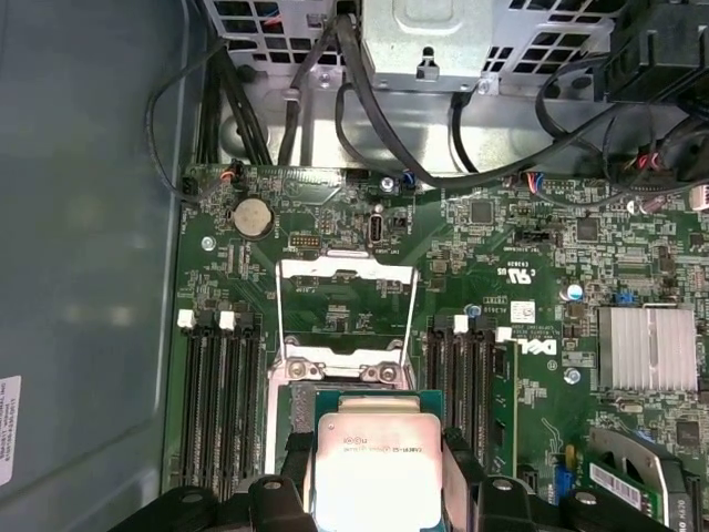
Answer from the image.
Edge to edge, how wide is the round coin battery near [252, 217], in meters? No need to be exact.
Roughly 0.02 m

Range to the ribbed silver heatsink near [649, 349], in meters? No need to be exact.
Roughly 0.22 m

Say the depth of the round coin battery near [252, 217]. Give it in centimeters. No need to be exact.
Roughly 23 cm

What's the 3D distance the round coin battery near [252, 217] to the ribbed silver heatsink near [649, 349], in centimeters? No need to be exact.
Roughly 21 cm

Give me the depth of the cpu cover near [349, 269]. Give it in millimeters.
Roughly 234 mm

